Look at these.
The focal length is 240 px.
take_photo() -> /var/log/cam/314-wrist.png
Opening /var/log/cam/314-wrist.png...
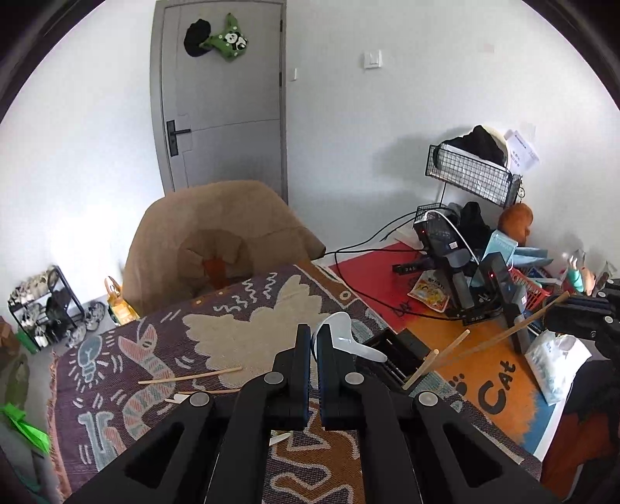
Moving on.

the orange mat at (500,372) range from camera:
12 inches.
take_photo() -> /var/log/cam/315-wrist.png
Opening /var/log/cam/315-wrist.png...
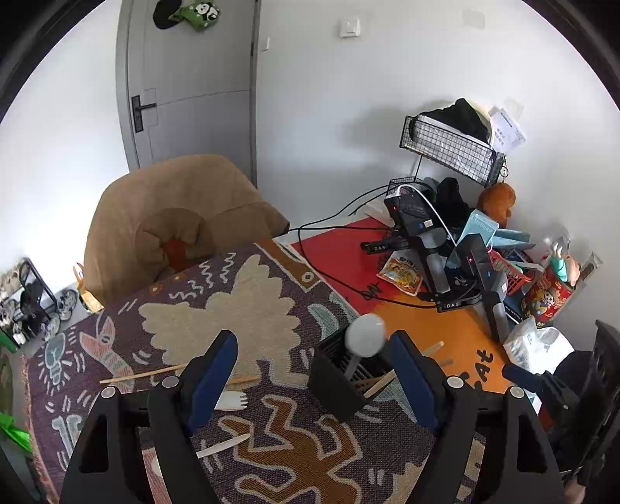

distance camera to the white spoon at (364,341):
8 inches.
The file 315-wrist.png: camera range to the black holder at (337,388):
8 inches.
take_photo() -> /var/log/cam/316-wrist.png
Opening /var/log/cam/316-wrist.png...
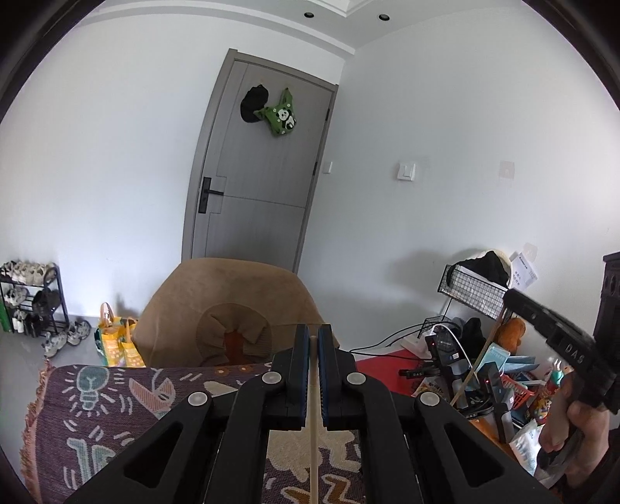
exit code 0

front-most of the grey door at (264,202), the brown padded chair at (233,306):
The brown padded chair.
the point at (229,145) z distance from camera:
51 inches.
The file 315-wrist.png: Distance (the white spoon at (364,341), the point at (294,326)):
7 inches.
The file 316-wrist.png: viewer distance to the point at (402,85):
37 inches.
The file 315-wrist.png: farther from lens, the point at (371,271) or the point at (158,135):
The point at (158,135).
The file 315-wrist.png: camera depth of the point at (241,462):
8 inches.
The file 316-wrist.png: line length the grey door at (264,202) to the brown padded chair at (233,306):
43 inches.
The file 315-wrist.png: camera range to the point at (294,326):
14 inches.
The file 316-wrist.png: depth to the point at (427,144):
34 inches.
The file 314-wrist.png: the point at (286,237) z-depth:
23 inches.
